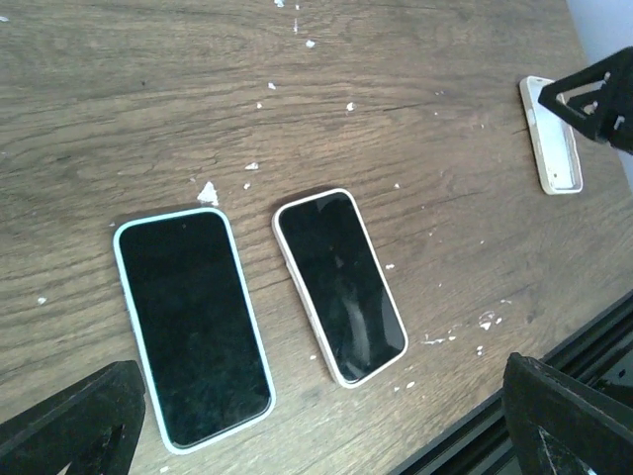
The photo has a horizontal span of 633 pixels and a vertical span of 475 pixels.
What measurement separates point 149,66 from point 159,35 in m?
0.028

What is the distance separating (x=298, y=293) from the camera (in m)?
0.305

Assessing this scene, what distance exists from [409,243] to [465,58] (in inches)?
9.71

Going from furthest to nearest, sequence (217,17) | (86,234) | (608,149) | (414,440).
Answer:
(608,149) > (414,440) > (217,17) > (86,234)

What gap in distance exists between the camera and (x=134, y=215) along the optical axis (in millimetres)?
260

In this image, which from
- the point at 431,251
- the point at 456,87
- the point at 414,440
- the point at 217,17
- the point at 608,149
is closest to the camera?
the point at 217,17

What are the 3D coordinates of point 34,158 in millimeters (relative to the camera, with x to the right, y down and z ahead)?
(-179, -51, 239)

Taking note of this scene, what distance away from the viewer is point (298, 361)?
0.296m

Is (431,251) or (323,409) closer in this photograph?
(323,409)

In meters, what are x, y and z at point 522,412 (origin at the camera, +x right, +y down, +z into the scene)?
(0.045, 0.038, 0.086)

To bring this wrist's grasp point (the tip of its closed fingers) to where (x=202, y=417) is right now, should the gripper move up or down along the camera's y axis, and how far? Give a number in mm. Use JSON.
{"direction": "down", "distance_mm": 79}

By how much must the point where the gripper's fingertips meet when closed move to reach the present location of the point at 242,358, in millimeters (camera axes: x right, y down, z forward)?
(-54, 46, 170)

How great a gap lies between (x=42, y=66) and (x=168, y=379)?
21.8cm

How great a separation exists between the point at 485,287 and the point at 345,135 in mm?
213

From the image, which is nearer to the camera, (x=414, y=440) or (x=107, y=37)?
(x=107, y=37)

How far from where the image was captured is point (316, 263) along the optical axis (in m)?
0.304

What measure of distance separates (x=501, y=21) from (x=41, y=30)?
0.506 m

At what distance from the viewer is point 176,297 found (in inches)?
9.95

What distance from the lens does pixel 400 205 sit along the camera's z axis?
367 mm

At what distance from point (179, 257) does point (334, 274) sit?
0.389ft

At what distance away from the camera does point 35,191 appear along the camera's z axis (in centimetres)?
23.6

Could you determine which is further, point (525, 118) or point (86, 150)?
point (525, 118)

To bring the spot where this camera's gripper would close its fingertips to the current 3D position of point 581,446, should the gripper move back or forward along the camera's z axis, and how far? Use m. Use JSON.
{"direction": "back", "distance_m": 0.028}

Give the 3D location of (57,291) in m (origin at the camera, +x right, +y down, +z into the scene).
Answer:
(-0.160, 0.031, 0.233)

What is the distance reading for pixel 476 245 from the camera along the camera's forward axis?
0.405m

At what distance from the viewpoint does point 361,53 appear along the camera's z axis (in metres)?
0.377

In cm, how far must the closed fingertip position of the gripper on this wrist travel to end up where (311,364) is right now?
21.4
